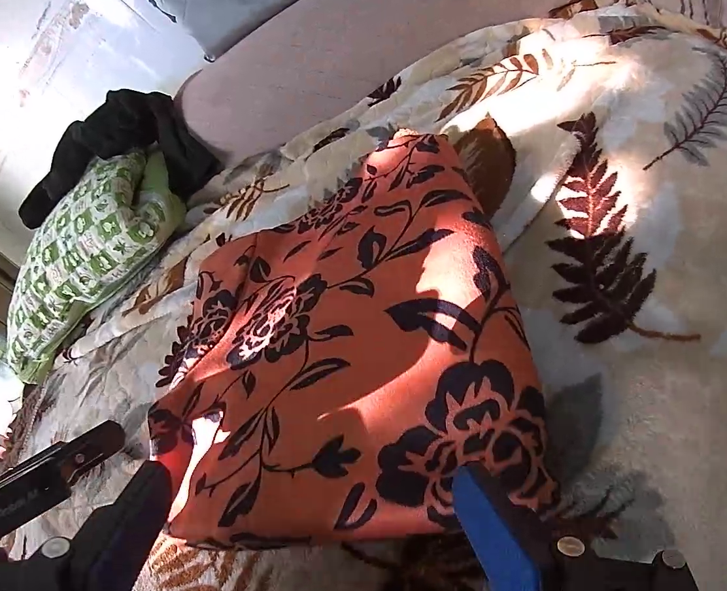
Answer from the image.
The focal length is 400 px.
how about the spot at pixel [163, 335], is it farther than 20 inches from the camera no
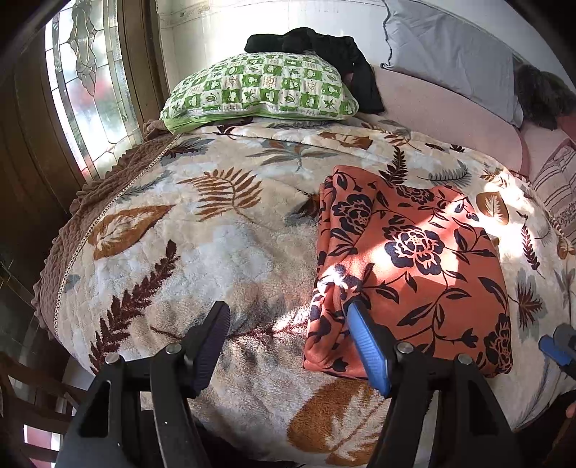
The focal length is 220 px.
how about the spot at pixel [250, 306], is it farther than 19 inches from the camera no
